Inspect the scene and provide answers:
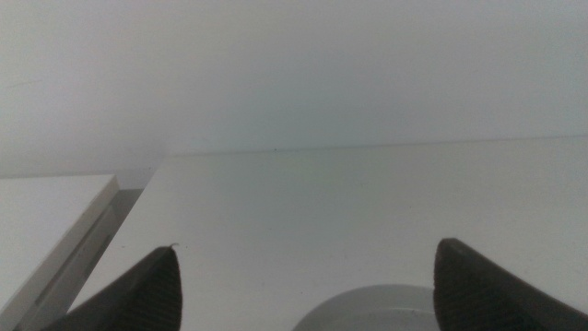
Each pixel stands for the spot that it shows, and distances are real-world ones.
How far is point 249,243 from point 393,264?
0.15 meters

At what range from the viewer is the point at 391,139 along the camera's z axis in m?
0.63

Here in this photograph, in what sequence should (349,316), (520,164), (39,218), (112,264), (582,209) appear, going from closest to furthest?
1. (349,316)
2. (112,264)
3. (582,209)
4. (39,218)
5. (520,164)

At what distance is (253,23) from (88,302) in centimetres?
52.0

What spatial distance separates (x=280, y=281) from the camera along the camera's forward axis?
1.258ft

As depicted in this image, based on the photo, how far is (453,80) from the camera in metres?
0.59

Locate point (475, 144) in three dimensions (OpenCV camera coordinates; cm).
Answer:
(26.8, -3.1, 62.2)

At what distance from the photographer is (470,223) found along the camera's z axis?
44.7 centimetres

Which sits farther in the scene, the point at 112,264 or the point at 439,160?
the point at 439,160

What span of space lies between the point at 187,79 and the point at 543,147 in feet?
1.70

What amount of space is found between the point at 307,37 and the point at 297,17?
28mm

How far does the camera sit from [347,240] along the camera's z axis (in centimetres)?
43.3

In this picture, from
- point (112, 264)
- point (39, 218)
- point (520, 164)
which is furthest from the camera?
point (520, 164)

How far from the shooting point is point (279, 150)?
0.64 m

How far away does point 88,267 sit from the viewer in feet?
1.67

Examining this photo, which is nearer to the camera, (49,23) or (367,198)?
(367,198)

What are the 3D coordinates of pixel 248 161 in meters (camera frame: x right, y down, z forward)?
(-0.067, -0.005, 0.613)

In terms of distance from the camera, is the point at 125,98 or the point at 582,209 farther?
the point at 125,98

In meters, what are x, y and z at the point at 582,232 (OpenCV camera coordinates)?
(0.290, 0.068, 0.420)

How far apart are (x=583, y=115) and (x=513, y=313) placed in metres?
0.67

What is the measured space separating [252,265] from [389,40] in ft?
1.17

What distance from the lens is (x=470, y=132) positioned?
62.8cm

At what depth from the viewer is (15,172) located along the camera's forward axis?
66.4 centimetres
